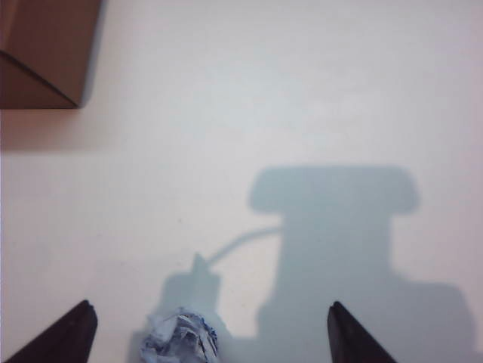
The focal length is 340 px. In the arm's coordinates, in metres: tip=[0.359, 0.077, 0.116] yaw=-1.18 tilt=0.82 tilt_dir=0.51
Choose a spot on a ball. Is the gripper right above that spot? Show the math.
Ball: pixel (182, 336)
Where the gripper would land: (252, 294)
Gap right in the picture ≈ -0.029 m
Gap up in the picture ≈ -0.017 m
Picture right, in the arm's axes = (cos(yaw), sin(yaw)) = (cos(-1.18), sin(-1.18)) = (0.381, -0.925)
Picture up, in the arm's axes = (-sin(yaw), cos(yaw)) = (0.925, 0.381)
Move = gap right × picture right + gap up × picture up = -0.029 × (0.381, -0.925) + (-0.017) × (0.925, 0.381) = (-0.027, 0.020) m
New position = tip + move = (0.359, 0.077) + (-0.027, 0.020) = (0.332, 0.097) m
Length of the move = √((-0.027)² + 0.020²) = 0.034 m
Lined up (within 0.02 m)? 0.034 ≥ 0.02, so no
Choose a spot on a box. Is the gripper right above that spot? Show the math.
Box: pixel (45, 53)
Where the gripper would land: (252, 294)
Gap right in the picture ≈ -0.107 m
Gap up in the picture ≈ 0.121 m
Picture right, in the arm's axes = (cos(yaw), sin(yaw)) = (cos(-1.18), sin(-1.18)) = (0.381, -0.925)
Picture up, in the arm's axes = (-sin(yaw), cos(yaw)) = (0.925, 0.381)
Move = gap right × picture right + gap up × picture up = -0.107 × (0.381, -0.925) + 0.121 × (0.925, 0.381) = (0.071, 0.145) m
New position = tip + move = (0.359, 0.077) + (0.071, 0.145) = (0.430, 0.222) m
Length of the move = √(0.071² + 0.145²) = 0.161 m
Lined up (within 0.02 m)? 0.161 ≥ 0.02, so no
